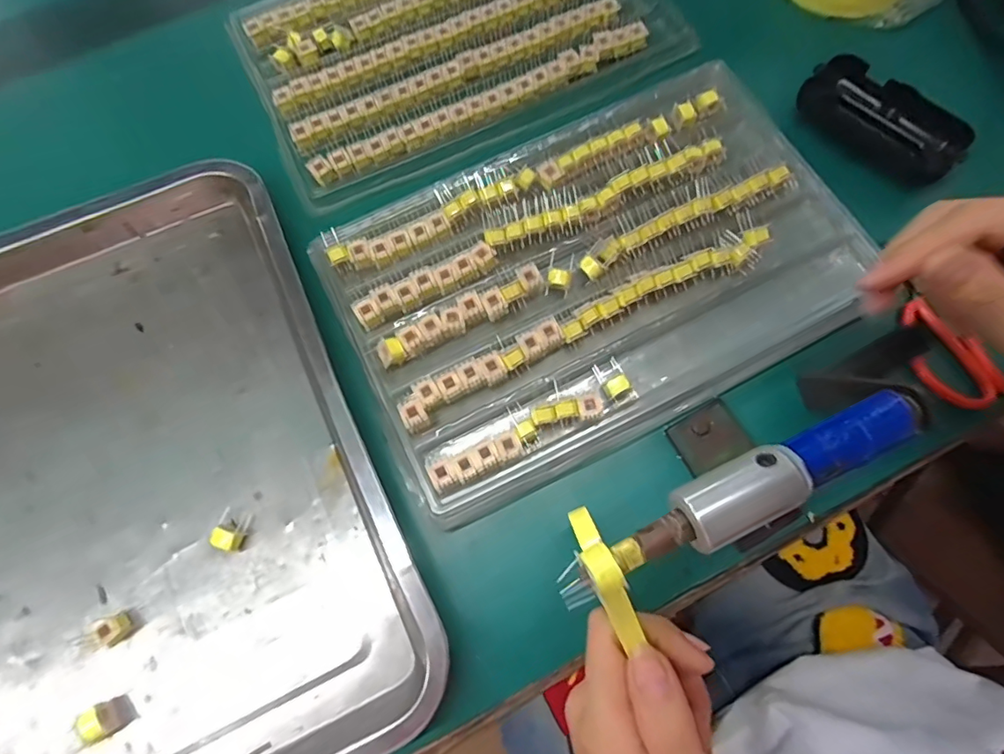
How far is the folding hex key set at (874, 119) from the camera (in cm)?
36.7
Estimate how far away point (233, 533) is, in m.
0.294
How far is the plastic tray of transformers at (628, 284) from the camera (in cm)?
33.5
